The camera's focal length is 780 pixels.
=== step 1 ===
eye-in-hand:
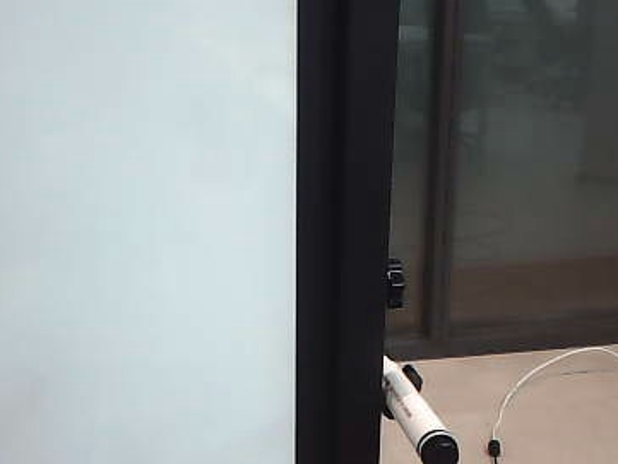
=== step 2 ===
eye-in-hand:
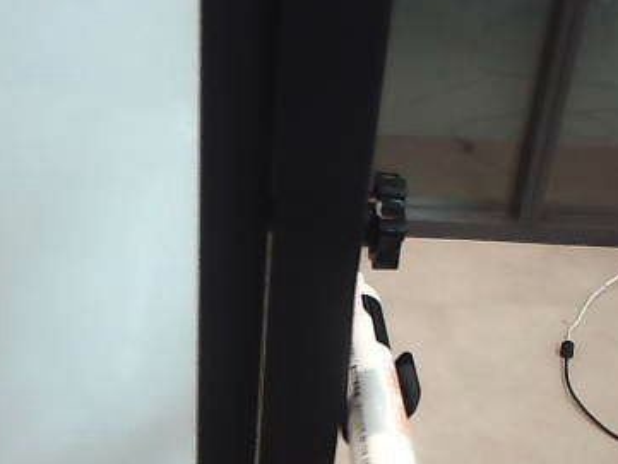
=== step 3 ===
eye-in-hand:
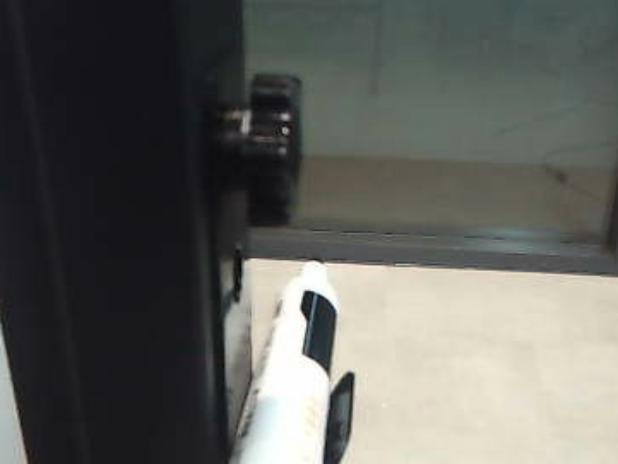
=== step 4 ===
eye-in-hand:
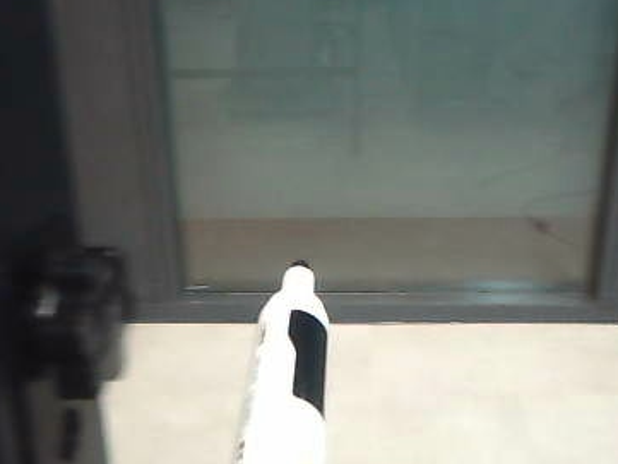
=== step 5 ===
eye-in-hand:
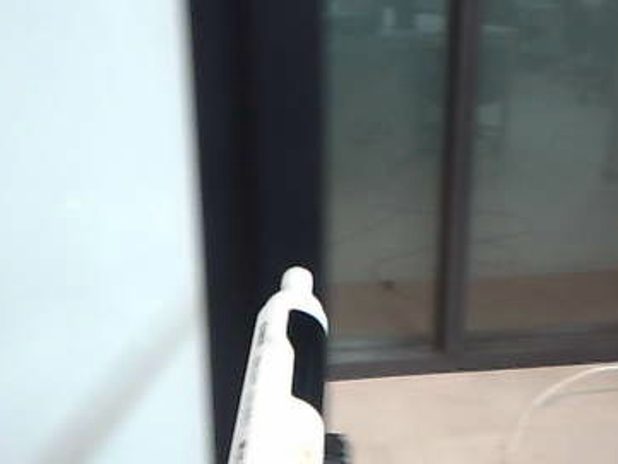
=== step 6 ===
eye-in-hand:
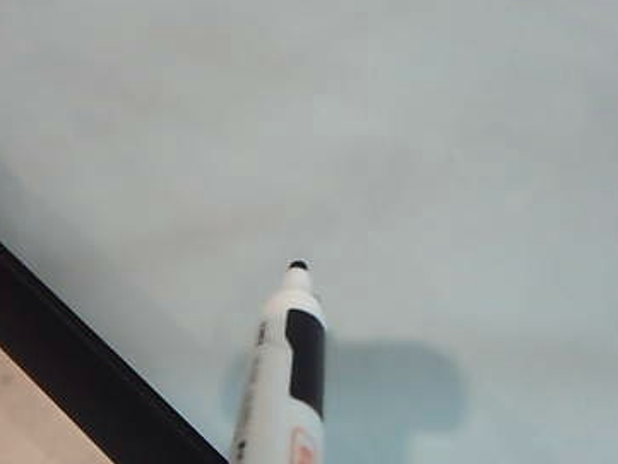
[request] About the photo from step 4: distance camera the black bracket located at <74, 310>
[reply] approx. 112 millimeters
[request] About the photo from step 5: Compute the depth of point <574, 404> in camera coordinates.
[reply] approx. 2014 millimeters
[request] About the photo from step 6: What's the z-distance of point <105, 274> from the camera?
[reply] approx. 353 millimeters
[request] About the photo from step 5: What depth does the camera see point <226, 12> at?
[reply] approx. 202 millimeters
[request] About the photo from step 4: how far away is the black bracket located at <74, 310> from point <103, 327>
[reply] approx. 7 millimeters
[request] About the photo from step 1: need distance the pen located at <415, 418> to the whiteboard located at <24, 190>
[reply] approx. 175 millimeters
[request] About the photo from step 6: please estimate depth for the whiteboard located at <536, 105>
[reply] approx. 177 millimeters
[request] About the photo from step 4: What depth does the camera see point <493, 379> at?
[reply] approx. 1698 millimeters
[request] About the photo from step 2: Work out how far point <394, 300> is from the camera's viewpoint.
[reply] approx. 1779 millimeters
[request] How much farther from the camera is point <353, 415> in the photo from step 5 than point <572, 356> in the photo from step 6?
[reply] 1752 millimeters
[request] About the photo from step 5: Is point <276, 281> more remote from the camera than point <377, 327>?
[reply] no
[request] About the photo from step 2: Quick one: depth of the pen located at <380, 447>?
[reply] approx. 176 millimeters
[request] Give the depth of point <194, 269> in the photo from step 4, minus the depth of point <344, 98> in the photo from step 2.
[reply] 1814 millimeters
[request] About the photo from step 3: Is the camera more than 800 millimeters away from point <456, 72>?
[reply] yes
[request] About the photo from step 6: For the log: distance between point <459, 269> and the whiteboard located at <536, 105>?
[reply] approx. 54 millimeters
